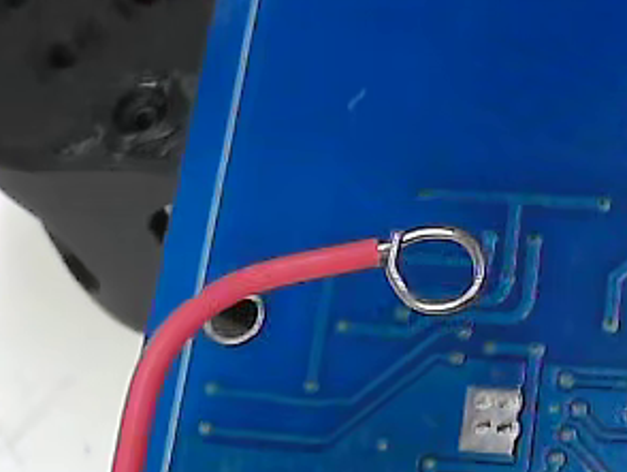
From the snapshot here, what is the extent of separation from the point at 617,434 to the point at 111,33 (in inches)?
3.78

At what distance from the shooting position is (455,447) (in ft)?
0.573

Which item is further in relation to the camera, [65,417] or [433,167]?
[65,417]

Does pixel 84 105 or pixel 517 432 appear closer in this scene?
pixel 517 432

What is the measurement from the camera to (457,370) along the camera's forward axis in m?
0.178

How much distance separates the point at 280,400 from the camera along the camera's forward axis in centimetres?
18.1

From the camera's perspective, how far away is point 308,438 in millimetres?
179

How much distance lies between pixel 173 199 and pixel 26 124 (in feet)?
0.080

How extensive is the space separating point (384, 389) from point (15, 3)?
0.088 meters

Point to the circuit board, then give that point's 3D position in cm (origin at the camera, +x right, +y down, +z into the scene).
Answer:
(523, 52), at (2.8, -2.5, 19.5)

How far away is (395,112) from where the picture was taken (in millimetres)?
195

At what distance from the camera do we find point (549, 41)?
0.195 m

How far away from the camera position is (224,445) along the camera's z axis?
180mm

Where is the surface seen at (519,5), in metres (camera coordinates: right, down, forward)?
(0.028, -0.032, 0.199)

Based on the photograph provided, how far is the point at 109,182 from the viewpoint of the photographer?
208 mm

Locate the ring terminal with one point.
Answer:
(440, 270)

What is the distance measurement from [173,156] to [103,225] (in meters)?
0.024

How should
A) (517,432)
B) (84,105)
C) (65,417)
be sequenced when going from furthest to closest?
(65,417), (84,105), (517,432)

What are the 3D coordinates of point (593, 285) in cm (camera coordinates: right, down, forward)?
(3.5, 0.6, 17.9)
